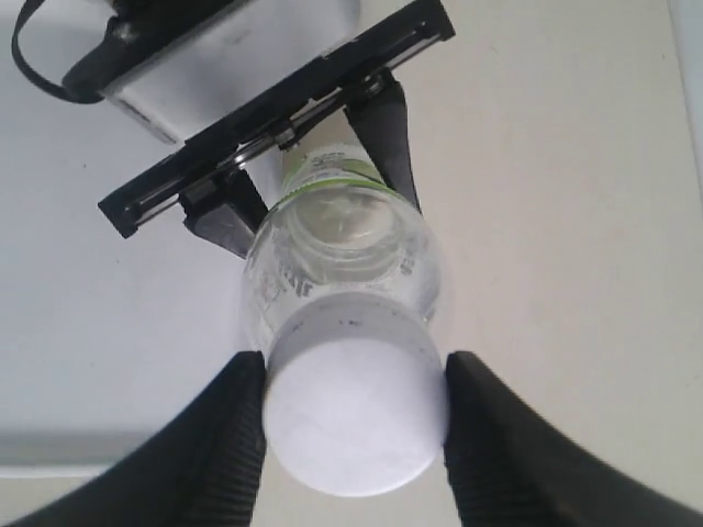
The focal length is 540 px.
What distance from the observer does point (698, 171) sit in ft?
1.387

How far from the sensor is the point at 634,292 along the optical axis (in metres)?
0.402

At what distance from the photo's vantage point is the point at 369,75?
215mm

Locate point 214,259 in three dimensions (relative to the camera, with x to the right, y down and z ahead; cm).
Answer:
(-8.1, 1.1, 32.4)

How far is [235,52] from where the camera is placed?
0.140 metres

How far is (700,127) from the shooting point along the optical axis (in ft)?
1.376

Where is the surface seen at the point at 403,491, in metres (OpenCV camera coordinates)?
(0.007, 0.031, 0.068)

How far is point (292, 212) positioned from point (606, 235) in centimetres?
30.0

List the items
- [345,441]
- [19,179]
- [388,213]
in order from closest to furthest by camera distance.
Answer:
[345,441] < [388,213] < [19,179]

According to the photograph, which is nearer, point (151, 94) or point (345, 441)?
point (345, 441)

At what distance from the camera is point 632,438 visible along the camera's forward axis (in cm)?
39.7

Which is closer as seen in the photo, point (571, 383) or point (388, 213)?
point (388, 213)

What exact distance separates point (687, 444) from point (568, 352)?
0.126 m

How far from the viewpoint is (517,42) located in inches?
15.10

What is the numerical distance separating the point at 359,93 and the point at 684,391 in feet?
1.180

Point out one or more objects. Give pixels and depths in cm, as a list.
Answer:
- bottle cap (354,401): 9.9 cm

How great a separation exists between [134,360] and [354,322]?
24.3cm

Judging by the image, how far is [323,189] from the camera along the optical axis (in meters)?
0.183
